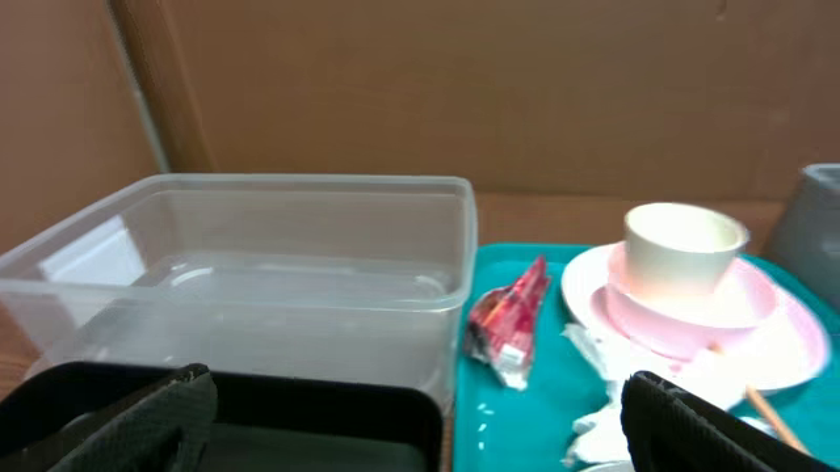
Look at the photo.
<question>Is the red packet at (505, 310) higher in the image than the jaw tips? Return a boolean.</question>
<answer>True</answer>
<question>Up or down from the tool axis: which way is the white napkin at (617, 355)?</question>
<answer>down</answer>
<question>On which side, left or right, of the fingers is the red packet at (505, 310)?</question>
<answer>right</answer>
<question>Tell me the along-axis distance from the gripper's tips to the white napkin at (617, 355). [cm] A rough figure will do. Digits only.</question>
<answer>14</answer>
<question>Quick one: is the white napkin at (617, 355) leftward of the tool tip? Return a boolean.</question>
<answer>False</answer>
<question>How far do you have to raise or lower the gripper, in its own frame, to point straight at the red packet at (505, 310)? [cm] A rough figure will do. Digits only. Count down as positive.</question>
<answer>13</answer>
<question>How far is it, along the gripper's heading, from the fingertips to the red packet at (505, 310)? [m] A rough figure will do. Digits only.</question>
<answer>0.21</answer>
